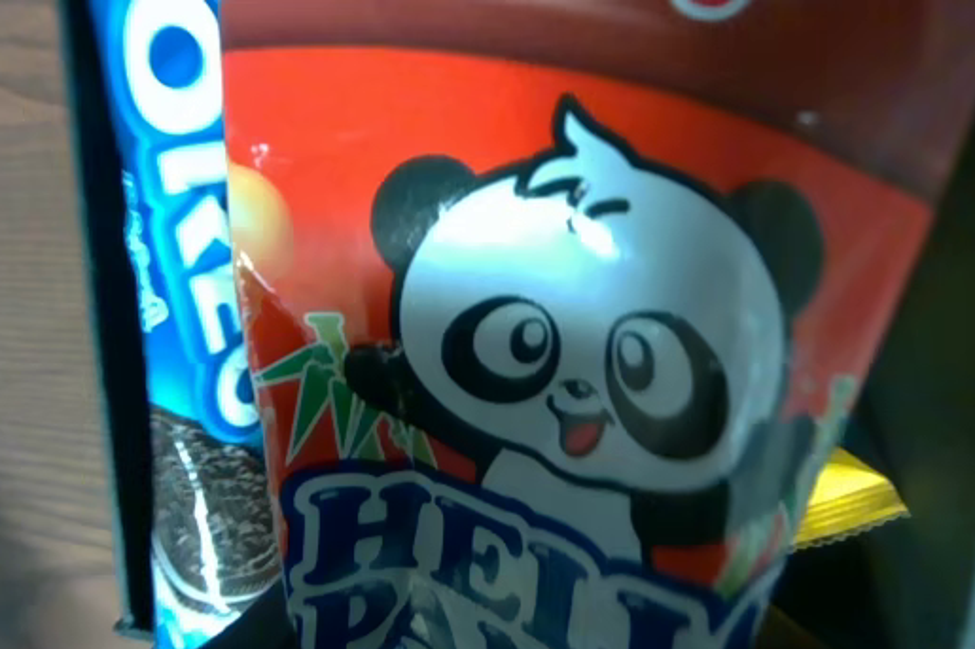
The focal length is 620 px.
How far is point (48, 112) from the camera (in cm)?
22.0
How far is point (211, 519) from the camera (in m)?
0.126
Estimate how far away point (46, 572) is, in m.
0.269
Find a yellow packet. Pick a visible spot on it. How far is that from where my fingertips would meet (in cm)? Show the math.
Where the fingertips would meet: at (498, 563), depth ≈ 9.5 cm
Yellow packet: at (856, 504), depth ≈ 15.0 cm
Ahead = object depth − fingertip depth = 15.0 − 9.5 = 5.5 cm
Right of the fingertips ≈ 8.8 cm
Down from the fingertips ≈ 0.6 cm
Straight-line distance = √(ahead² + right² + down²) = √(5.5² + 8.8² + 0.6²) = 10.4 cm
